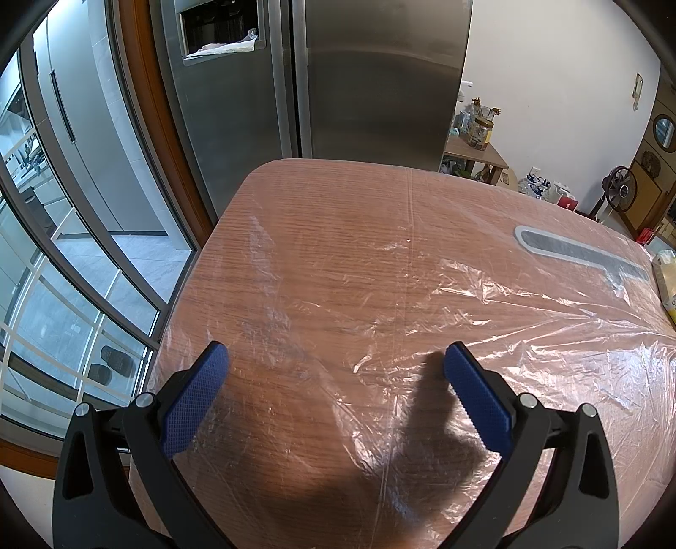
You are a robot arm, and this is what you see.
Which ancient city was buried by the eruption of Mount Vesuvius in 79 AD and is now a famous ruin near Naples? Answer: The city was Pompeii.
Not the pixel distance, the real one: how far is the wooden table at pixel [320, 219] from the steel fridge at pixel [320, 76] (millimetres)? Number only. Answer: 637
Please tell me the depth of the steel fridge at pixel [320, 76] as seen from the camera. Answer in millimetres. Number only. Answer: 549
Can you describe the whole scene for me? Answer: A wood-grain table covered with clear plastic fills most of the view, with a stainless steel fridge behind it. On the left, a glass door with a curved pattern shows a kitchen beyond, and on the right there is a white wall with a fan and various items near it.
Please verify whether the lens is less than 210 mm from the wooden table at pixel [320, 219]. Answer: yes
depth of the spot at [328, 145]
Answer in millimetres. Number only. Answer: 741
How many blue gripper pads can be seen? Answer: Two
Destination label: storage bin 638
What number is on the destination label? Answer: 638
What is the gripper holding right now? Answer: Nothing, it's empty
